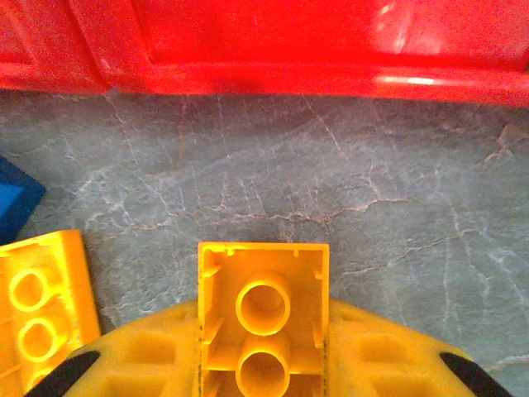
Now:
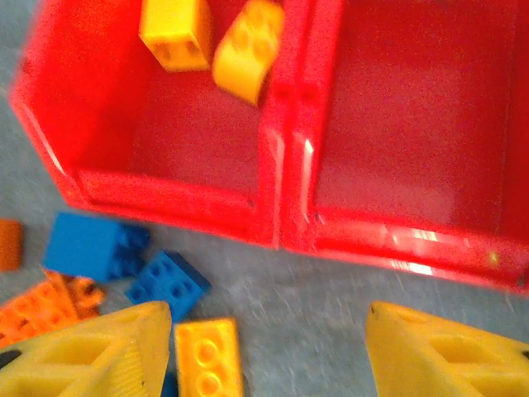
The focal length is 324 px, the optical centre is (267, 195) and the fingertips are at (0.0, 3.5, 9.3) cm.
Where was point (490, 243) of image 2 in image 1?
out of view
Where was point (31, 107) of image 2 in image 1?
out of view
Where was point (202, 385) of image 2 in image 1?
[27, 341]
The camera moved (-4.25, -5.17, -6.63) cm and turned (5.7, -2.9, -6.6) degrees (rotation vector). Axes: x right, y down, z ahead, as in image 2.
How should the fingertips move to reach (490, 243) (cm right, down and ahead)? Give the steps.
Same point in image 1: out of view, so can't triangulate
Depth ≈ 13.0 cm
Right of the camera = (x - centre x) · depth / focal length = (490 - 267) · 13.0 / 324 = 8.9 cm
Down from the camera = (y - centre y) · depth / focal length = (243 - 195) · 13.0 / 324 = 1.9 cm
From the fingertips = (right, down, depth) - fingertips = (8.9, 1.9, 13.0) - (0.0, 3.5, 9.3) = (8.9, -1.6, 3.7) cm
Between the fingers? no
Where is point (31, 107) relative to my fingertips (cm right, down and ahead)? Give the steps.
Same point in image 1: out of view, so can't triangulate
Depth ≈ 13.8 cm
Right of the camera ≈ -10.2 cm
Down from the camera ≈ -3.8 cm
From the fingertips = (right, down, depth) - fingertips = (-10.2, -3.8, 13.8) - (0.0, 3.5, 9.3) = (-10.2, -7.3, 4.5) cm
Between the fingers? no
